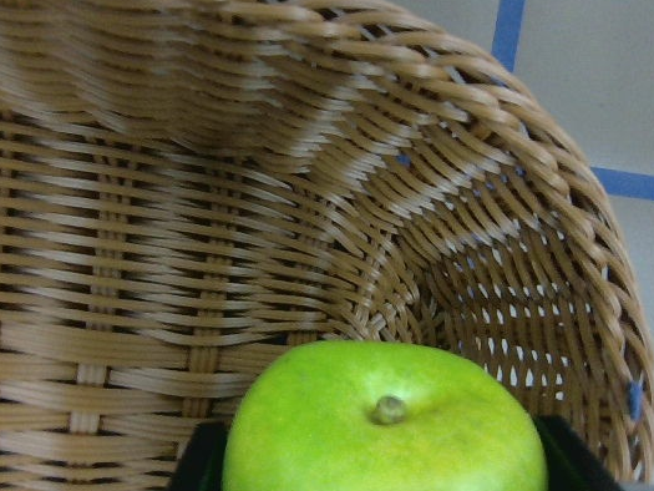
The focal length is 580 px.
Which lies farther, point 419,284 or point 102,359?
point 419,284

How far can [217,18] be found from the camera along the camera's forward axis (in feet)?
0.44

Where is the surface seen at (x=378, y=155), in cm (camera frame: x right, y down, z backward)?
(1.6, -2.8, -17.5)

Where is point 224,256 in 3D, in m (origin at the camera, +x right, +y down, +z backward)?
(-0.033, 0.003, -0.189)

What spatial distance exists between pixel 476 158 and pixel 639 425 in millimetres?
88

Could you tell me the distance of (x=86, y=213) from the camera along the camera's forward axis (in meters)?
0.18

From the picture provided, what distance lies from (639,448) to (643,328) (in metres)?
0.04

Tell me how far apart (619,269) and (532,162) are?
0.04 meters

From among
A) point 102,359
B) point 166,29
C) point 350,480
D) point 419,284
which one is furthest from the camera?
point 419,284

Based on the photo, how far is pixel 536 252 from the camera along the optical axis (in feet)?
0.56

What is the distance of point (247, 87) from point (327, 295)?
78 mm

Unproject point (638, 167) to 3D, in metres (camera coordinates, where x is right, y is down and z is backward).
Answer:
(0.126, -0.032, -0.232)

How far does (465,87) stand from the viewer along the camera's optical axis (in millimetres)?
143

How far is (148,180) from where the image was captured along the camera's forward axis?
0.18 metres

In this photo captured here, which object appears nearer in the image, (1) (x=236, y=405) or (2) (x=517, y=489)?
(2) (x=517, y=489)

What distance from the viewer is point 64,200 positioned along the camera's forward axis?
0.17m

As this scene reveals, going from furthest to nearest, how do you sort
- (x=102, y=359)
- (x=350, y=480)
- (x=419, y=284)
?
(x=419, y=284)
(x=102, y=359)
(x=350, y=480)

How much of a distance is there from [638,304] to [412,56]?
94 mm

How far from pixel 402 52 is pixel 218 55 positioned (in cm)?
4.6

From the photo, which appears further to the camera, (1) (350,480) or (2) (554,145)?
(2) (554,145)

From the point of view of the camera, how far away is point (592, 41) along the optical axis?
218 mm

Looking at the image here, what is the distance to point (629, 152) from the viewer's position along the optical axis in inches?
9.06

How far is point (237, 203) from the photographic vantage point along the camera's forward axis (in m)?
0.19
